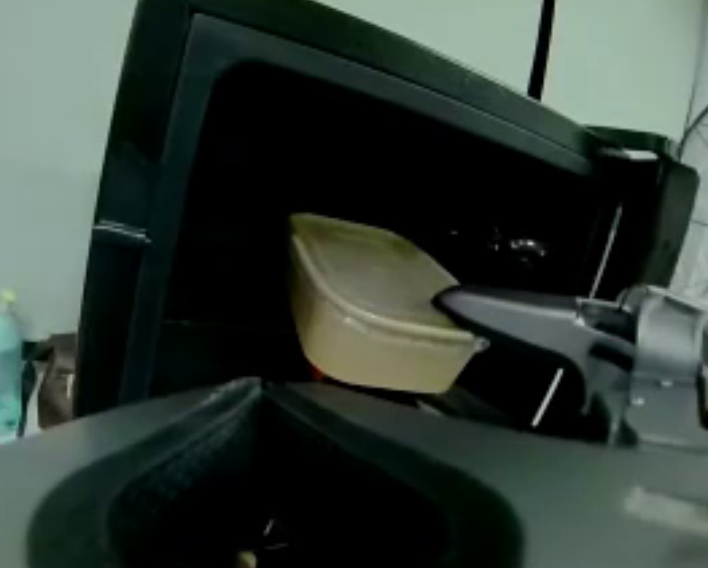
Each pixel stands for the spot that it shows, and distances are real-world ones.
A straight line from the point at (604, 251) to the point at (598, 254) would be 0.5 centimetres long.
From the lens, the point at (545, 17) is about 97.9 centimetres away.
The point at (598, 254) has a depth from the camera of 33.2 centimetres.
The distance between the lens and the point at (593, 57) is 117.9 centimetres.
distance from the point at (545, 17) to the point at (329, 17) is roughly 117.9 centimetres
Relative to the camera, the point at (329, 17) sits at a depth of 14.4 centimetres.
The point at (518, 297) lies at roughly 23.0 centimetres from the camera.
